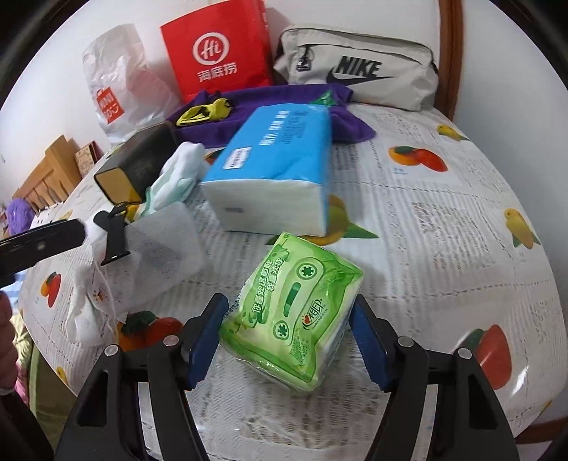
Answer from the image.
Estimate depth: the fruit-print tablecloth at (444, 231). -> 160 mm
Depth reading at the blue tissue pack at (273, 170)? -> 139 mm
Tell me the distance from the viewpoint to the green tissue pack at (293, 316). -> 98 mm
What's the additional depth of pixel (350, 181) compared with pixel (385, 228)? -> 40 mm
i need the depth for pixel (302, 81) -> 366 mm
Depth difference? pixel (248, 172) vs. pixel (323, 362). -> 51 mm
